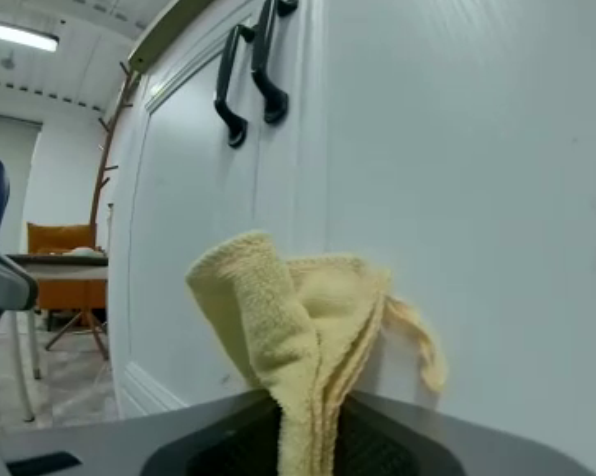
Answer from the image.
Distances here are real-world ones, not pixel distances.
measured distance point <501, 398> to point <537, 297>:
41 mm.
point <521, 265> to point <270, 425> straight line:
108 mm.
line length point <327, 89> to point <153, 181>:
228 mm.
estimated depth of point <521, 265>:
70 mm.
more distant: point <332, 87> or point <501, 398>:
Point <332, 87>.
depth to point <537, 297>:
64 mm.
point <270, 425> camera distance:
72 mm.
